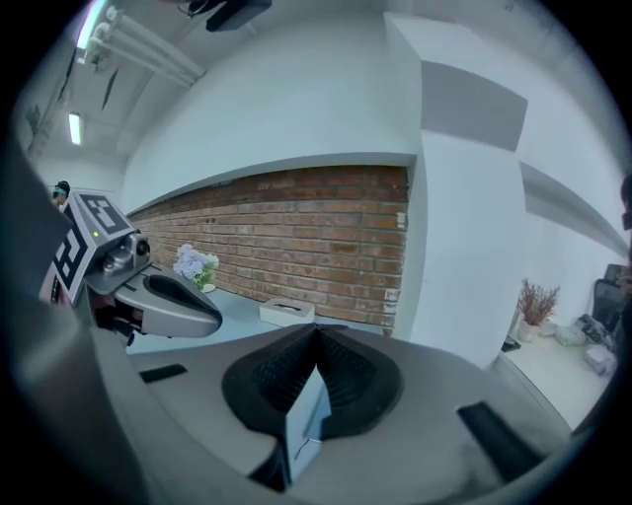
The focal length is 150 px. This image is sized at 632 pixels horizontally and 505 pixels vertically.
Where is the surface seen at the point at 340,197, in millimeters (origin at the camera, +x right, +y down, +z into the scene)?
(102, -224, 597)

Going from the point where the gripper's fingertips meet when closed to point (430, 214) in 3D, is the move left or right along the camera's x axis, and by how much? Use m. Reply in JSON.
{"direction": "right", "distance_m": 0.320}

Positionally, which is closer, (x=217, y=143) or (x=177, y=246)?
(x=217, y=143)

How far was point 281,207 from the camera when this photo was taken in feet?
2.225

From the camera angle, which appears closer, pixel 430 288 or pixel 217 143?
pixel 430 288

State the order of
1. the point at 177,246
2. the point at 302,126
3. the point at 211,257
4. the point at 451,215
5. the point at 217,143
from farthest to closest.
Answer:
the point at 177,246 → the point at 217,143 → the point at 211,257 → the point at 302,126 → the point at 451,215

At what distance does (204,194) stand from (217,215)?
0.226m

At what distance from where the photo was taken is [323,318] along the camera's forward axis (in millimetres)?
641

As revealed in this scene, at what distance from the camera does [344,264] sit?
614 millimetres

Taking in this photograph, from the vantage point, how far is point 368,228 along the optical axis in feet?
1.883

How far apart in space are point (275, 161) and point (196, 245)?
2.811 ft

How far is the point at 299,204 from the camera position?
65.1cm

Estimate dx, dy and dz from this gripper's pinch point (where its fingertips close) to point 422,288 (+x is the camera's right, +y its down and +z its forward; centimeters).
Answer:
(30.7, 5.2, 25.5)

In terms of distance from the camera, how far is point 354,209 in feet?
1.920

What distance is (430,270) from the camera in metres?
0.353

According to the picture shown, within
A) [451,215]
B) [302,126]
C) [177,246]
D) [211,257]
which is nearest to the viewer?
[451,215]

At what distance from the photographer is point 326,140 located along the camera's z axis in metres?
0.457

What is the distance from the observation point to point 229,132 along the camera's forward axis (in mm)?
585

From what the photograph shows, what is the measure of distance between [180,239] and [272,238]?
3.114 feet

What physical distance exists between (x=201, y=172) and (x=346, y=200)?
80.7 centimetres

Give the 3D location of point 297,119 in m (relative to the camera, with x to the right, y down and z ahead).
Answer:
(-0.072, -0.527, 0.478)

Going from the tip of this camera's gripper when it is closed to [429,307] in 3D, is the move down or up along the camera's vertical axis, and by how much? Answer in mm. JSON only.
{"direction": "down", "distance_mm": 110}

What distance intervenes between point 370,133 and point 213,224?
96.0 cm

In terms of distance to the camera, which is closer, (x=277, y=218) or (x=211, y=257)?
(x=211, y=257)

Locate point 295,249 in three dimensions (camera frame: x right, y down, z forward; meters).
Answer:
(-0.092, -0.010, 0.673)

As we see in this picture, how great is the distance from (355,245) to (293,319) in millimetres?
380

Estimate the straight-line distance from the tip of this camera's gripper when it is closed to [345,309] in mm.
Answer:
575
